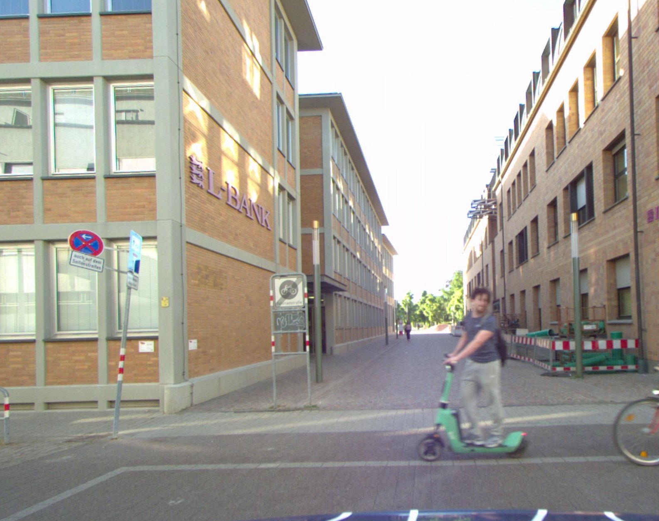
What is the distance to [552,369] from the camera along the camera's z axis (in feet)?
35.5

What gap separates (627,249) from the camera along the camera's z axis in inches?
387

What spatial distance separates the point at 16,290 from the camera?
30.3 feet

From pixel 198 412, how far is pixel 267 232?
643 cm

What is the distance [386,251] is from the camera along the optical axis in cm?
5381

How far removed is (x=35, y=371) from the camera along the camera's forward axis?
867cm

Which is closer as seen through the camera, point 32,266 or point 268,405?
point 268,405

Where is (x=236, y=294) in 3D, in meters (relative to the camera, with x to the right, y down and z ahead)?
(-2.33, 0.98, 11.04)

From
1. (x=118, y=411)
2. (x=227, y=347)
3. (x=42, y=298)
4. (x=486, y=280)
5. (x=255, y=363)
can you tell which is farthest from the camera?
(x=486, y=280)

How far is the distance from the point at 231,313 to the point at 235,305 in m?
0.25

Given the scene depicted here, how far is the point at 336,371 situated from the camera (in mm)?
13730

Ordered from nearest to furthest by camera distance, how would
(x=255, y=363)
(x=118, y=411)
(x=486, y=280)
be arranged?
(x=118, y=411)
(x=255, y=363)
(x=486, y=280)

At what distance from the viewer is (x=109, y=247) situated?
884cm

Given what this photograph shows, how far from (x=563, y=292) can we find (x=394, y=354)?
348 inches

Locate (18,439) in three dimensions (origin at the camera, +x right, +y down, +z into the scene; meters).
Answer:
(-5.03, 3.05, 7.28)

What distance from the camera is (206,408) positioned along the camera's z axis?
8.52m

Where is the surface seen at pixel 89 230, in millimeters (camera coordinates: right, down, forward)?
(-4459, -461, 8802)

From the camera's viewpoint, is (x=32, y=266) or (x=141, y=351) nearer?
(x=141, y=351)

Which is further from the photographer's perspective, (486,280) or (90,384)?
(486,280)

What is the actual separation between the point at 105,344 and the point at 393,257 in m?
53.8

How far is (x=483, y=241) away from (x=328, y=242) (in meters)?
22.7

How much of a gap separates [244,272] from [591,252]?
11793 millimetres

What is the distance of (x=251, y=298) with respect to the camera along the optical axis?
11.8 m
